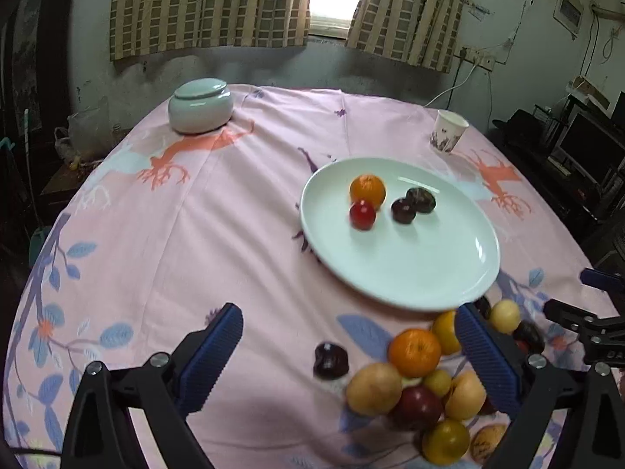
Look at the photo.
[request] A case fits the paper cup snugly. Would there be room to spare if the dark fruit at pixel <331, 364> were put in it instead?
[reply] Yes.
[request] In Hebrew reading order, which of the dark fruit at pixel <331, 364> or the paper cup would be read last?
[reply] The dark fruit.
[request] Dragging the mouse pointer from the dark fruit at pixel <331, 364> to the paper cup in this image, which way would it move, right or left?
[reply] Right.
[request] A laser rangefinder at the camera fires one pulse that strikes both the paper cup and the red cherry tomato at pixel <363, 214>. Does the reflection off the paper cup come back earlier?
[reply] No.
[request] If this were one lens of a stereo pair, which would show the smaller disparity between left and right images: the paper cup or the dark fruit at pixel <331, 364>?
[reply] The paper cup.
[request] If a gripper carried one of them right in front of its camera, which would leave more of the scene visible, the dark fruit at pixel <331, 364> or the paper cup?
[reply] The dark fruit.
